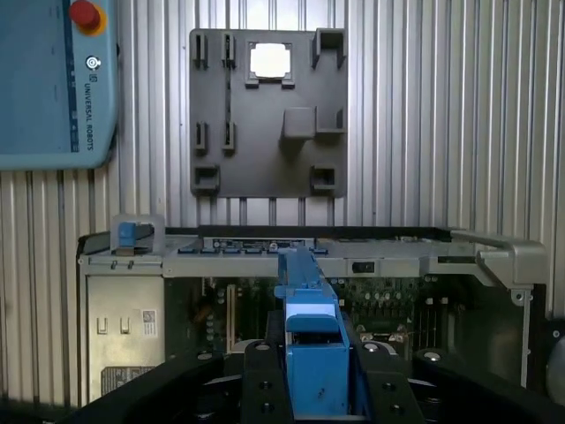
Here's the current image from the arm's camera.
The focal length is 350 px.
the grey fixture plate near (265, 163) distance from lens ... 458mm
the red stop button near (85, 13) camera range ... 386mm
camera depth of the teach pendant near (43, 88) ... 412mm
real distance the teach pendant near (43, 88) to the grey fixture plate near (265, 163) ... 281mm
more distant: pixel (187, 179) or pixel (134, 291) ... pixel (187, 179)
